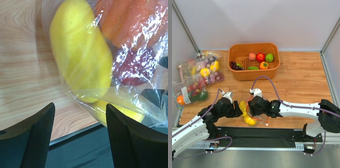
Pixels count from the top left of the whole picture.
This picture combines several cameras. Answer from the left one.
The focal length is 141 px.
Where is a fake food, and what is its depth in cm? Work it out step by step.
Position in the image: (82, 54)
Edges: (53, 53), (104, 38)
Size in pixels = sqrt((104 - 53)^2 + (53 - 38)^2) = 53 px
Real size: about 5.8 cm
Distance from the camera = focal length * real size / size in pixels = 141 * 5.8 / 53 = 15.4 cm
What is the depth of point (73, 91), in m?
0.17
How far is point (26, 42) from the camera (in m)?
0.16
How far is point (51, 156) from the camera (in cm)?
21.5
